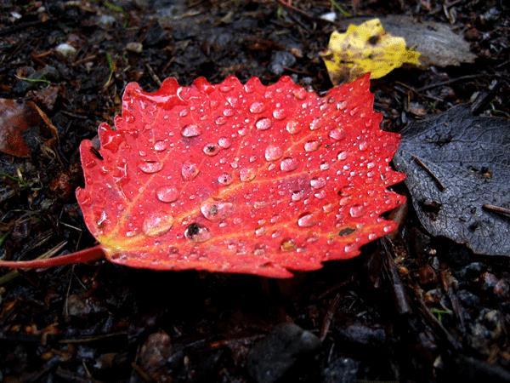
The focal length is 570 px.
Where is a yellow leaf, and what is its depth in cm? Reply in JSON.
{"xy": [365, 52], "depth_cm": 12.8}
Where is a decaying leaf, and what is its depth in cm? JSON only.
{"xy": [240, 178], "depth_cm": 9.0}
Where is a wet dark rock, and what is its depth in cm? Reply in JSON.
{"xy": [363, 335], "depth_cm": 9.1}
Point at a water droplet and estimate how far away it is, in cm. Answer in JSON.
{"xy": [217, 210], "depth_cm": 8.6}
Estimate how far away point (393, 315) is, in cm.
9.2
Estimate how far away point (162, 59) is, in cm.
13.6
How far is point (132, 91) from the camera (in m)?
0.099
